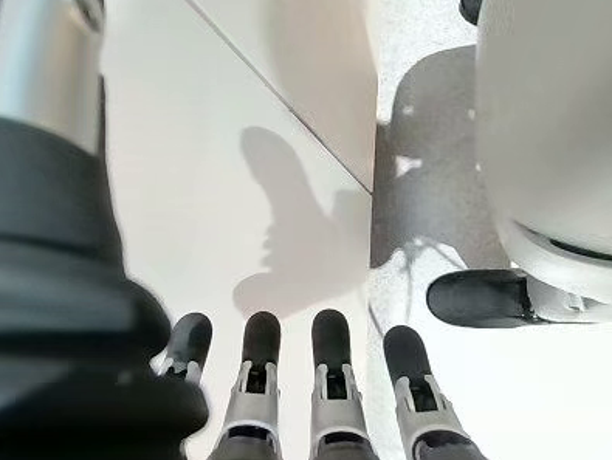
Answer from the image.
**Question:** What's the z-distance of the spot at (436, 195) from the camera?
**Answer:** About 58.8cm

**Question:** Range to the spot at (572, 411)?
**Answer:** About 52.8cm

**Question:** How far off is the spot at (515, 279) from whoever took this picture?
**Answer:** About 54.5cm

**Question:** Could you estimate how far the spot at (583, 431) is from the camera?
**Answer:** About 52.4cm

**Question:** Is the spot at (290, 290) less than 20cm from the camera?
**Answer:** No

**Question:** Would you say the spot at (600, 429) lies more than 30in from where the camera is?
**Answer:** No

